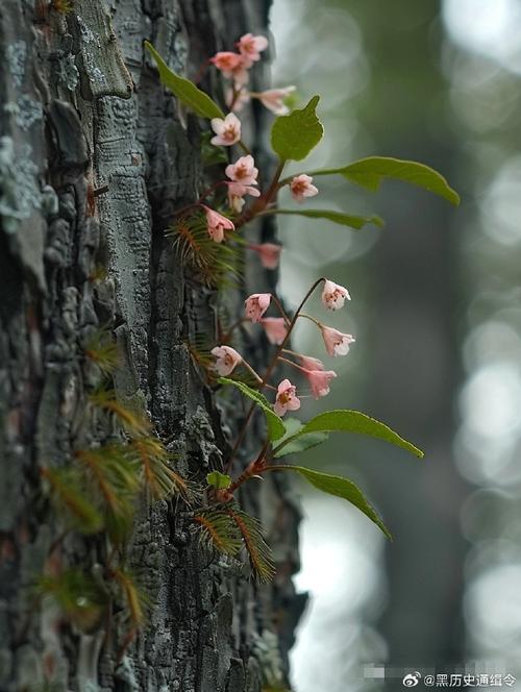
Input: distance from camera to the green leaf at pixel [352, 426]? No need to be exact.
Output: 441mm.
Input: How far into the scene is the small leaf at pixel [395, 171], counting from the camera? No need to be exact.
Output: 482mm.
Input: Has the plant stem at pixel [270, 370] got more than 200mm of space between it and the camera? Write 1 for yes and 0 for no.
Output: 1
